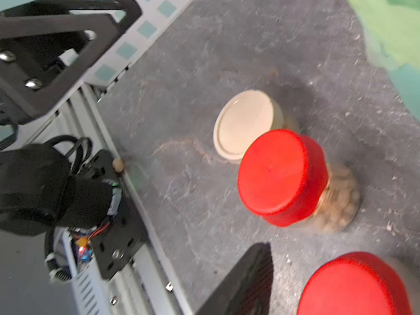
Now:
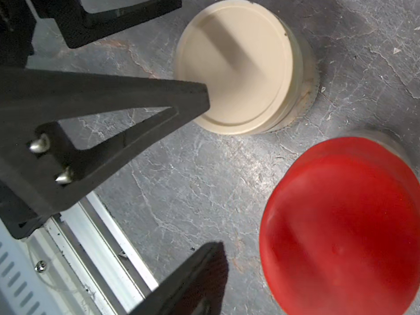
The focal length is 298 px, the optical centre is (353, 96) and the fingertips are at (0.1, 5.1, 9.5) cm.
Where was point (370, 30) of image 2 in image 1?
[331, 105]
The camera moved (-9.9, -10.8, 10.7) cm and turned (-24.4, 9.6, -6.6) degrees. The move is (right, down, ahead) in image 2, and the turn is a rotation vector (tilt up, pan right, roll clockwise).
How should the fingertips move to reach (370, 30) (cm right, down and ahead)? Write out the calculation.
In image 1: (331, 105)
Lens distortion: small
Without the rotation = (331, 105) rotated by (24.4, -9.6, 6.6) degrees = (282, -36)
Parallax in x = 282 - 370 = -88 px
Pixels from centre = 282 - 353 = -71 px
Depth = (focal length * move right - pixels from centre * move ahead) / parallax = (298 * (-9.9) - (-71) * 10.7) / (-88) = (-2950.2 - (-759.7)) / (-88) = -2190.5 / (-88) = 24.9 cm
Right of the camera: about 1.4 cm
Down from the camera: about -5.1 cm
From the fingertips = (right, down, depth) - fingertips = (1.4, -5.1, 24.9) - (0.1, 5.1, 9.5) = (1.3, -10.2, 15.4) cm
Between the fingers? no
